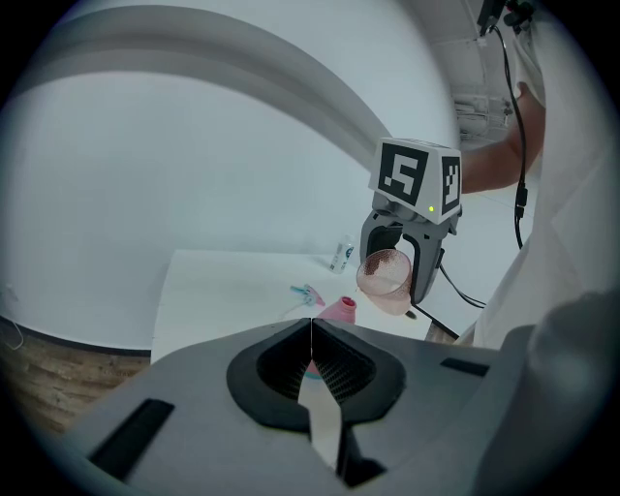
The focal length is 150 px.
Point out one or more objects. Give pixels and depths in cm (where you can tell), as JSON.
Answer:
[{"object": "container", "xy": [340, 310], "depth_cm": 19.3}, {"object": "cup", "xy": [385, 280]}]

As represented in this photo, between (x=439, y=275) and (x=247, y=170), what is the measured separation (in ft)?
8.908

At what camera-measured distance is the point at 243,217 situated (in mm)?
536

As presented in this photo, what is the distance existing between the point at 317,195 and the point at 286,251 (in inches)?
12.40

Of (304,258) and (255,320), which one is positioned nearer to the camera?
(255,320)

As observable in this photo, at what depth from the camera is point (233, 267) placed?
0.431 meters

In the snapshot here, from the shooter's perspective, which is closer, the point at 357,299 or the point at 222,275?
the point at 222,275

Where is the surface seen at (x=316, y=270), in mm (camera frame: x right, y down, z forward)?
(20, 96, 602)

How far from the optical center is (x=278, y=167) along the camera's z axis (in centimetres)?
53.2

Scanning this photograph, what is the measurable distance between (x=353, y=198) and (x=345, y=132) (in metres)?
0.369

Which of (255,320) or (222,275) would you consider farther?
(222,275)

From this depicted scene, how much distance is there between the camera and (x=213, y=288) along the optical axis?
320 millimetres

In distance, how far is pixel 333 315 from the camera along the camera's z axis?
196mm

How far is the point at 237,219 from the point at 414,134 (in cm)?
116.3

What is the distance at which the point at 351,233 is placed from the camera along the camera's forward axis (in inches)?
37.61

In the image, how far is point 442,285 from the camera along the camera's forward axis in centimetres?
179.3

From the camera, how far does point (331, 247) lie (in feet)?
2.927

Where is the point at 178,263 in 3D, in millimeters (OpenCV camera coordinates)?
(-390, 45, 342)
